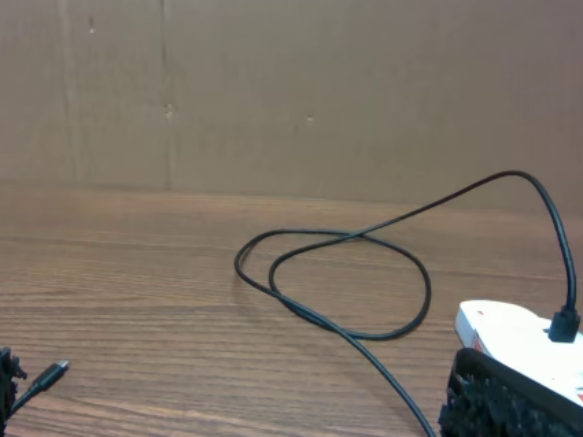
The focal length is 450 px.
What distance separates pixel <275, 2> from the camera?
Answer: 53.2 cm
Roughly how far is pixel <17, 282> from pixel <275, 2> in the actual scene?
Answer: 43.0 cm
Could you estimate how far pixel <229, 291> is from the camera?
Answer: 42.8 cm
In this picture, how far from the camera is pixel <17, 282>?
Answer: 41.2 cm
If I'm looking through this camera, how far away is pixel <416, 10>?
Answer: 53.7 cm
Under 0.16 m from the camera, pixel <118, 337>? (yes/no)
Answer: no
